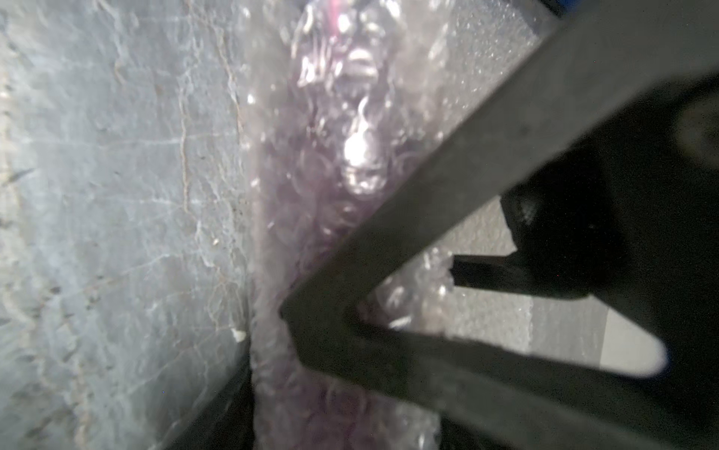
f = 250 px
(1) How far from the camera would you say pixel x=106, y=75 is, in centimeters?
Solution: 7.1 cm
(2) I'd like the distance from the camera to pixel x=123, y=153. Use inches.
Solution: 2.9 in
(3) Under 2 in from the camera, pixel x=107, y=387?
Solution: no
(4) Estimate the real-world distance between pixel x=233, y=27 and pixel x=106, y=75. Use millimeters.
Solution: 41 mm
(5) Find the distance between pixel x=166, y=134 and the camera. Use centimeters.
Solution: 7.9 cm
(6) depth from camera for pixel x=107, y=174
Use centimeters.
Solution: 7.3 cm
